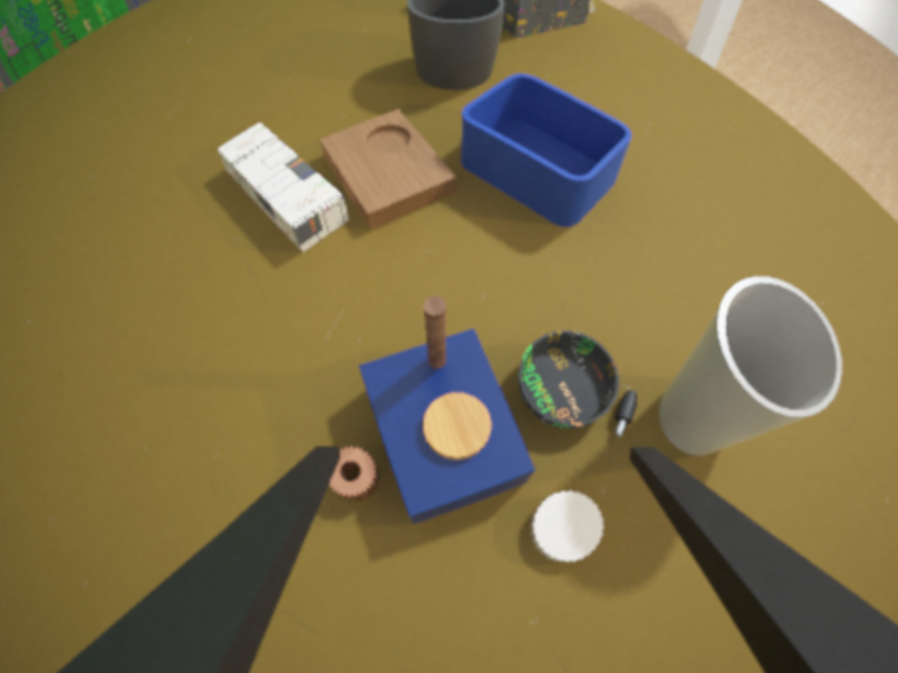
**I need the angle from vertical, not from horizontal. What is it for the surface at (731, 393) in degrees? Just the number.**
6

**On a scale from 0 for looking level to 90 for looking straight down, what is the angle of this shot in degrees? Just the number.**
63

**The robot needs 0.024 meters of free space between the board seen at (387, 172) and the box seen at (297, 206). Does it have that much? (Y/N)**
N

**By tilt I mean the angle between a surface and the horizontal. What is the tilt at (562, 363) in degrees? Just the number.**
0

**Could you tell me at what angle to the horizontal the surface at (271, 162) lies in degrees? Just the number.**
0

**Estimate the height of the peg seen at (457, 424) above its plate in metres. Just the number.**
0.007

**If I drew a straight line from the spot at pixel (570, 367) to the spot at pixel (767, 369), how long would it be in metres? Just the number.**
0.128

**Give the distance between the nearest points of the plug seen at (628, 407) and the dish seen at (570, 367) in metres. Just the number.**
0.008

